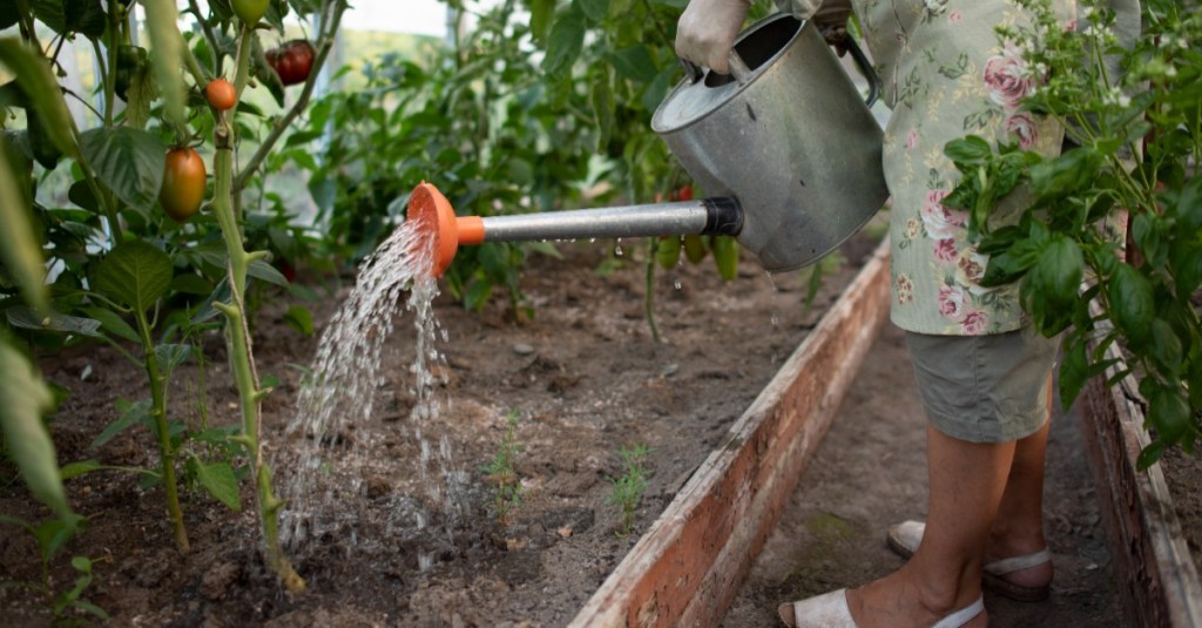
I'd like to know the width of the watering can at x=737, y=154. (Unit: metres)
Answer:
About 0.239 m.
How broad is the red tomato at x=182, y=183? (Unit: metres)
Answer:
Something like 0.041 m.
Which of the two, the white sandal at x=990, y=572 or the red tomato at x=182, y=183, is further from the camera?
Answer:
Farther: the white sandal
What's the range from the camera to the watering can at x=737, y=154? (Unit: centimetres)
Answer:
The watering can at x=737, y=154 sits about 188.7 cm away.
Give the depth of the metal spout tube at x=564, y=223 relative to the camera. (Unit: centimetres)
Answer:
Looks like 179.5 cm.
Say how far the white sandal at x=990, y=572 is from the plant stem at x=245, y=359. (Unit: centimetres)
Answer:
Somewhere around 101.7 cm.
